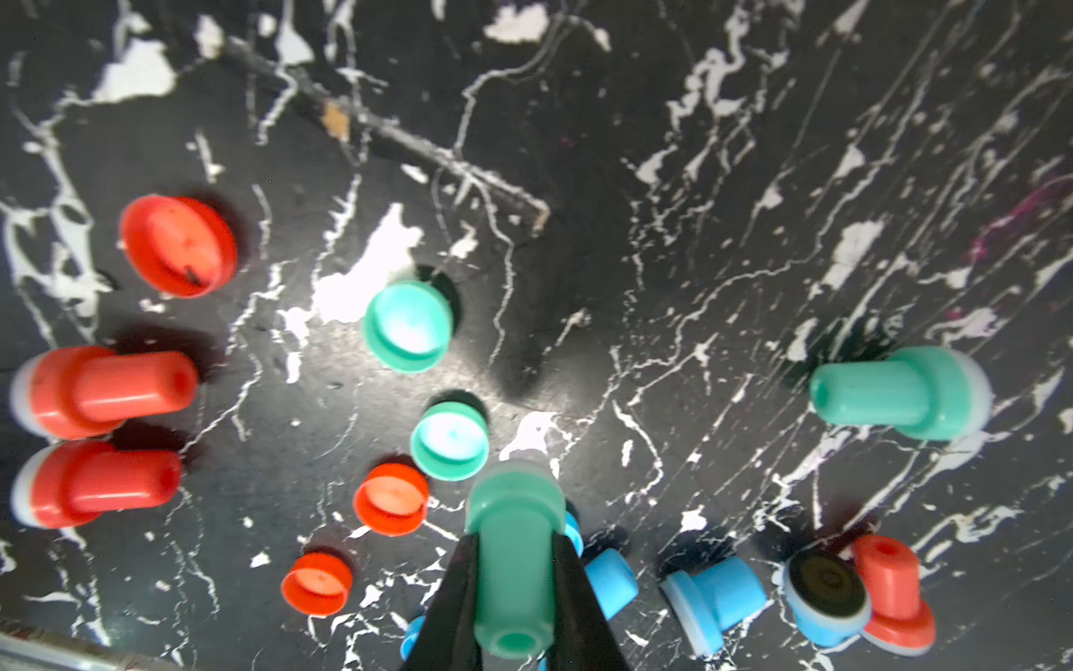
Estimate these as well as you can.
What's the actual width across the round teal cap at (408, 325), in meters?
About 0.026 m across.
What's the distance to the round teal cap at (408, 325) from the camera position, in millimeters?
It's about 118 mm away.
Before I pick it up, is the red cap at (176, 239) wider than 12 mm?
yes
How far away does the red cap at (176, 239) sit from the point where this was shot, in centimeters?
Depth: 10.9 cm.
